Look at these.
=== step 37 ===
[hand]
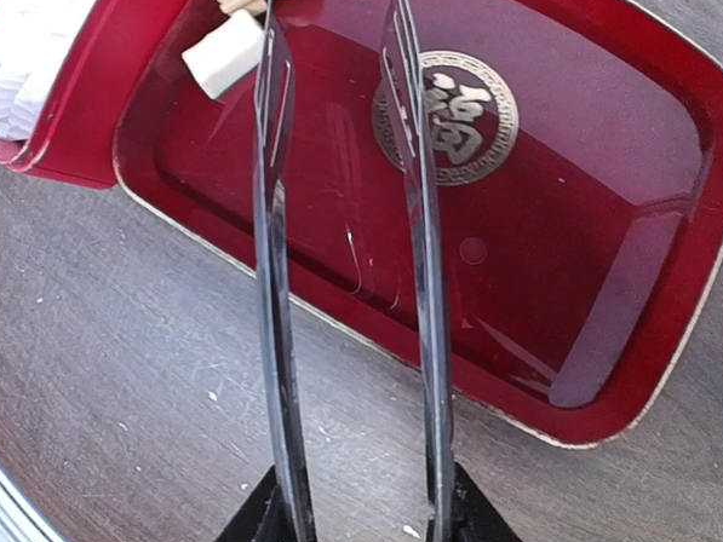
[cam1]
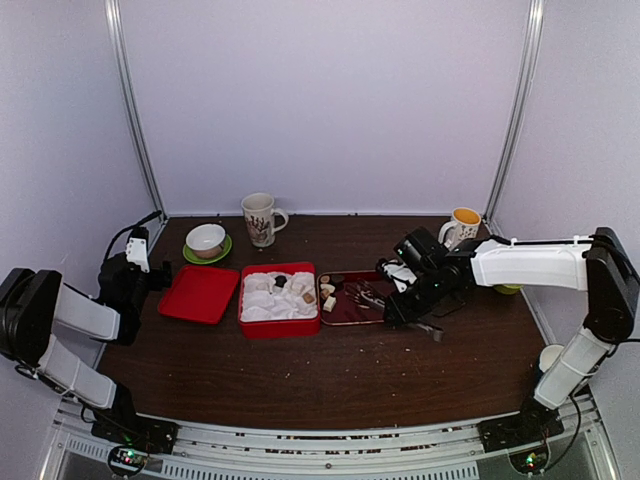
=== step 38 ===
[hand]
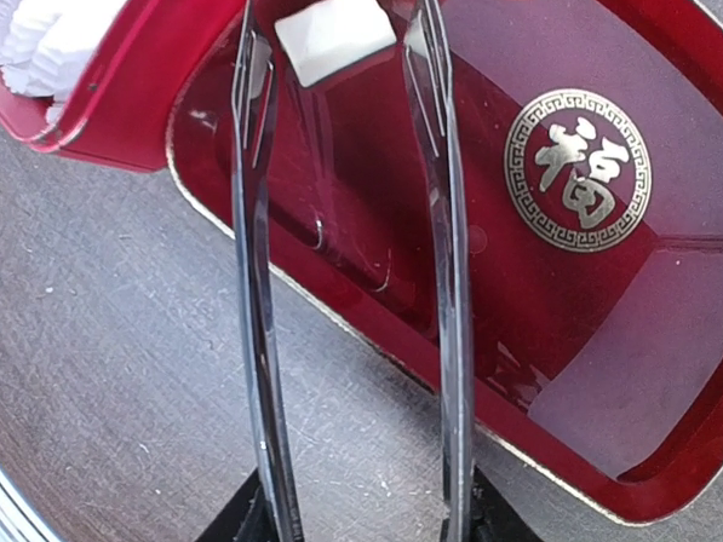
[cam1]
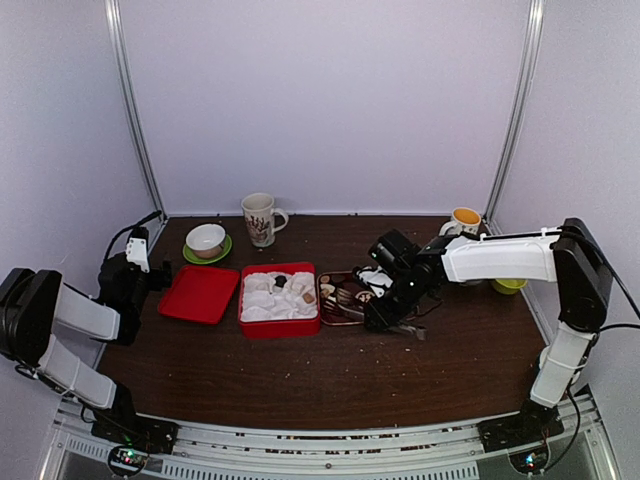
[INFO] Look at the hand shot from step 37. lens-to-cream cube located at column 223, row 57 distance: 143 mm
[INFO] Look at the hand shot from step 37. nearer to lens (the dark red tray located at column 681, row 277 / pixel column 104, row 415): The dark red tray located at column 681, row 277
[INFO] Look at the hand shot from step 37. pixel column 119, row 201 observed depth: 170 mm
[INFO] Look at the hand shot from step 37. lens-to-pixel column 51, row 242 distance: 178 mm
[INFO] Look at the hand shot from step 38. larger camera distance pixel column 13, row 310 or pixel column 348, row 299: Pixel column 13, row 310
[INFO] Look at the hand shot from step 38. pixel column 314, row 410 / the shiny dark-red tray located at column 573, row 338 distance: 94 mm
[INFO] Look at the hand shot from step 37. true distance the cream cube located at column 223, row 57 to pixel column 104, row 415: 181 mm
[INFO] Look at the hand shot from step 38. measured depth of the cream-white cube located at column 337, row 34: 113 mm
